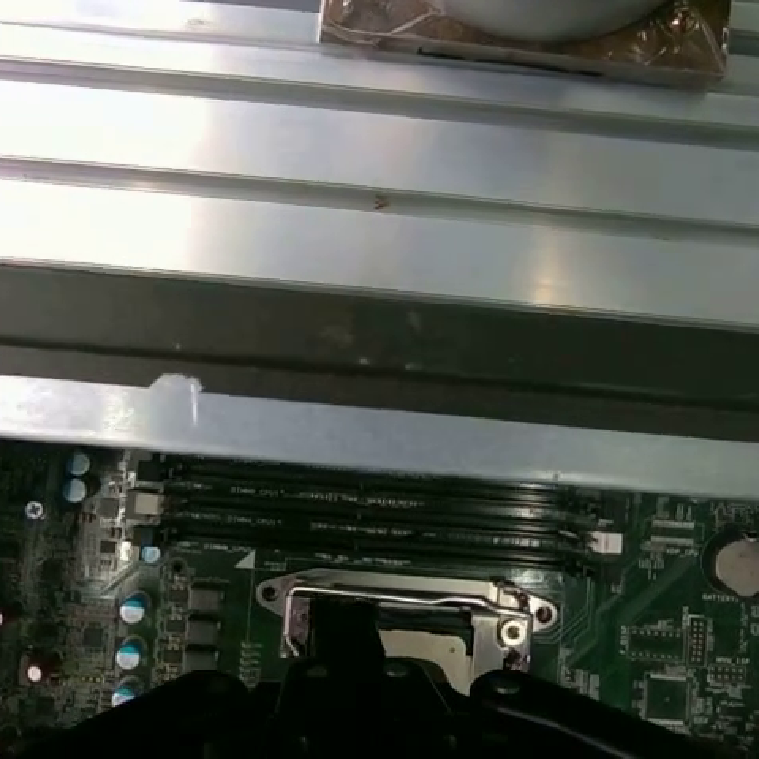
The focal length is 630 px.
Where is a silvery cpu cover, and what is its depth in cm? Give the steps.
Position in the image: (638, 40)
Opposite edges: (350, 43), (726, 43)
Apparent span = 726 - 350 = 376 px
Actual span ≈ 14.6 cm
Depth = focal length · actual span / apparent span = 630 · 14.6 / 376 = 24.5 cm
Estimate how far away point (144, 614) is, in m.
0.211
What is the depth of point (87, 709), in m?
0.210
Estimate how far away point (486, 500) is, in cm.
21.0
